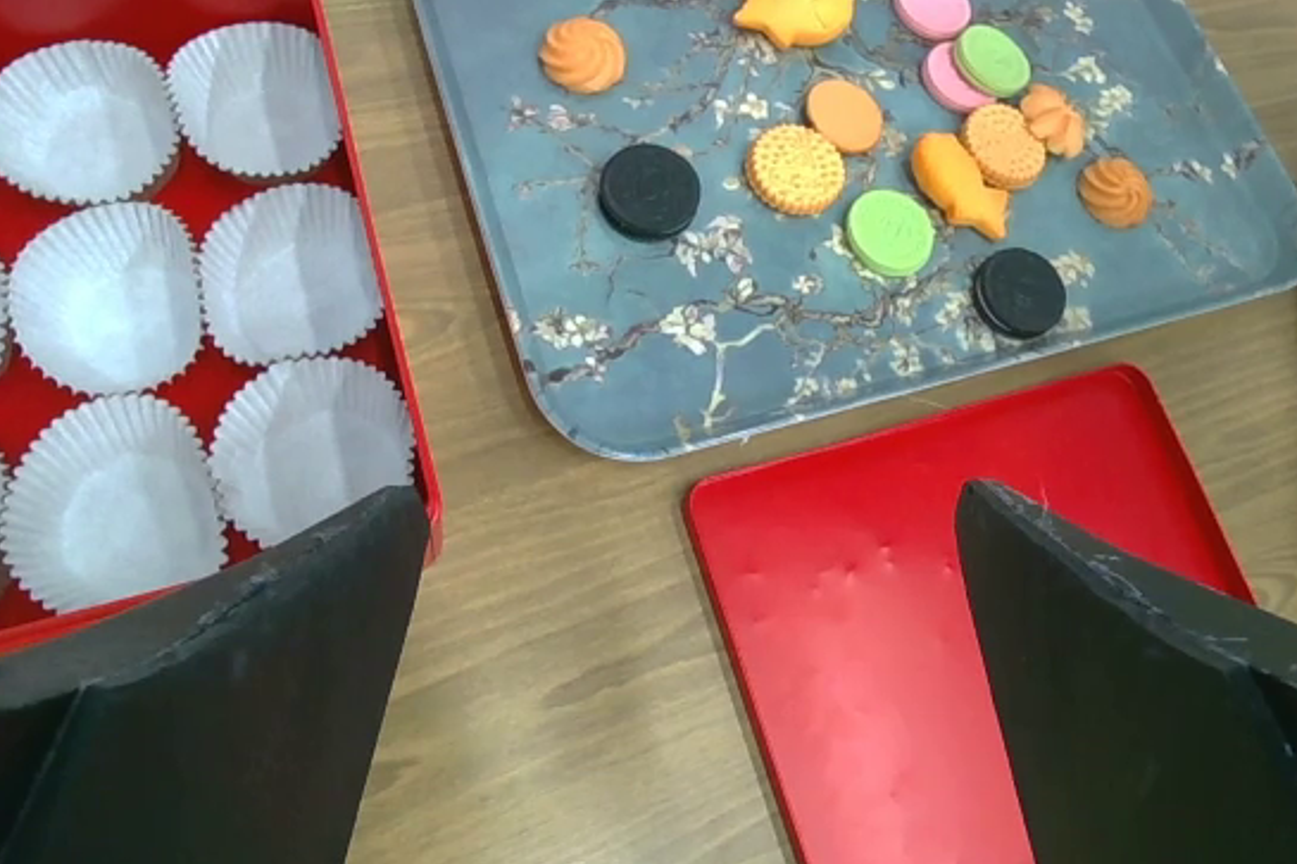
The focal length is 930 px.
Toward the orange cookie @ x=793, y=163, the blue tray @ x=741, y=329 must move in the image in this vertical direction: up.
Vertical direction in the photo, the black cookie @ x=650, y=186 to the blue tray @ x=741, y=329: down.
